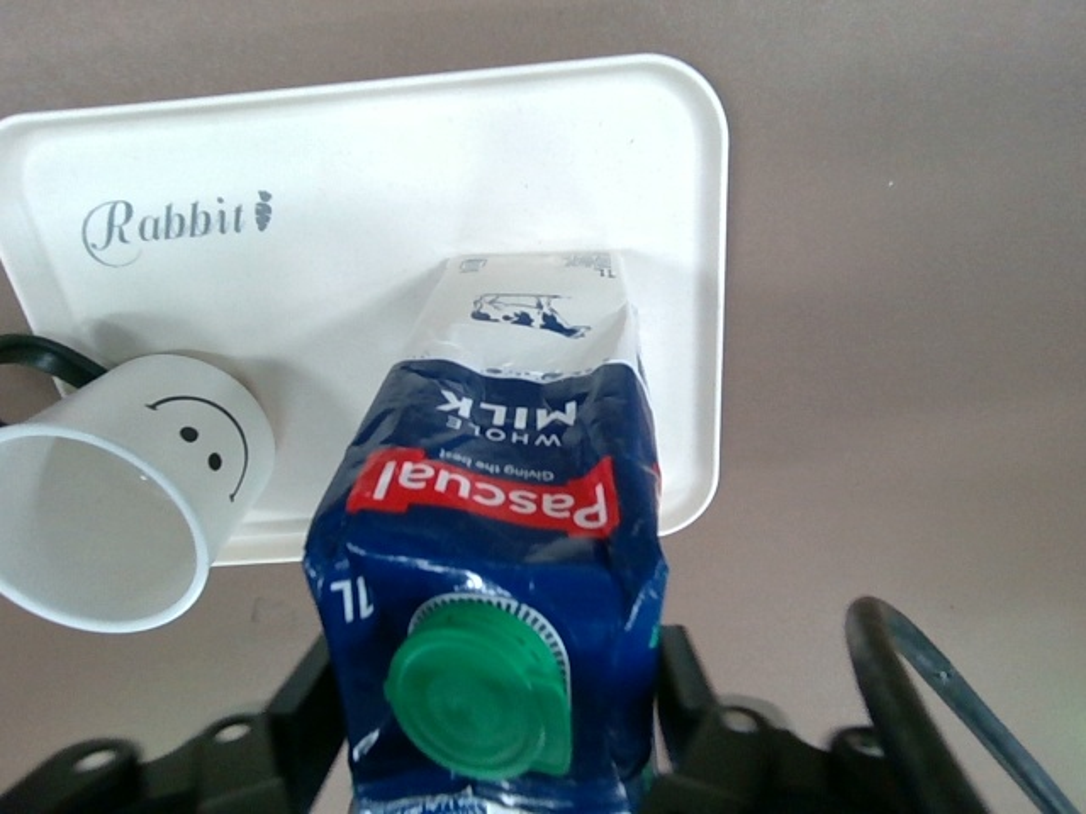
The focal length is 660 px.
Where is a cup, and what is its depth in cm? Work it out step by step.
Pixel: (95, 529)
Opposite edges: (137, 360), (137, 630)
Size in the image = 630 - 360 = 270 px
Actual size ~ 11.5 cm
Depth = focal length * actual size / size in the image = 660 * 11.5 / 270 = 28.1 cm
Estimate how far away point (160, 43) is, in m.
0.258
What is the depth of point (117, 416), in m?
0.248
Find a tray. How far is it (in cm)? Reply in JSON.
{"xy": [265, 236], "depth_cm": 28.6}
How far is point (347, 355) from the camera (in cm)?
30.9
